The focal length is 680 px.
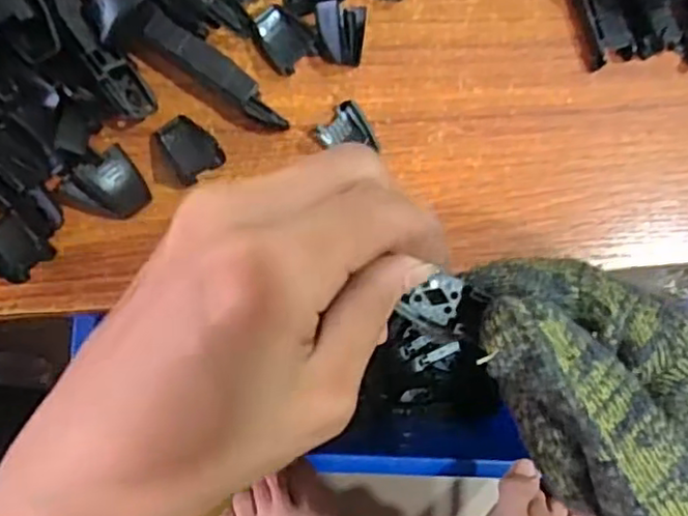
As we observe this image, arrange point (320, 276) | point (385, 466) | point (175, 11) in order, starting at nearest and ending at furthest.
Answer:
point (320, 276), point (175, 11), point (385, 466)

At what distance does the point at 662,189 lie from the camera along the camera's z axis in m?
0.273

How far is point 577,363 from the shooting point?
19.5 cm

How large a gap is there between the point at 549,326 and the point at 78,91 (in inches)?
7.04

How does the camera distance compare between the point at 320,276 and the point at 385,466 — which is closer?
the point at 320,276

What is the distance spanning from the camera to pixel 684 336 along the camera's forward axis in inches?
7.71

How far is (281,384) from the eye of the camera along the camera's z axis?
159 mm

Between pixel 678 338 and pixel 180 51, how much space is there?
0.195 meters

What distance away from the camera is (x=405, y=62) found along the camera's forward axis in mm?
275

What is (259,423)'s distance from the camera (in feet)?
0.524

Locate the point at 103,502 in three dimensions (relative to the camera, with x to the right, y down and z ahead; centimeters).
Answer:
(-5.4, 5.6, 16.0)

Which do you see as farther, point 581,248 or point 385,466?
point 385,466

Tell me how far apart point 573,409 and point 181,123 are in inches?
6.86

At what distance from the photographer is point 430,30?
275mm

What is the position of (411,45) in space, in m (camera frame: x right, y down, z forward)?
(0.028, -0.083, 0.275)

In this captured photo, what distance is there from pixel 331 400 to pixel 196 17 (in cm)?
15.8

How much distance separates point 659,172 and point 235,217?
196mm

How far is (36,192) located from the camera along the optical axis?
25.5cm

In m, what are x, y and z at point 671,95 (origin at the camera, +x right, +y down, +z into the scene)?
(0.136, -0.067, 0.276)

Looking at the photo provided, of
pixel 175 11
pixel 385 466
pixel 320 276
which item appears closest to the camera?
pixel 320 276

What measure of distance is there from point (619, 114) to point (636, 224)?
0.045m

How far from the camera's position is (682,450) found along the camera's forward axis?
0.608ft
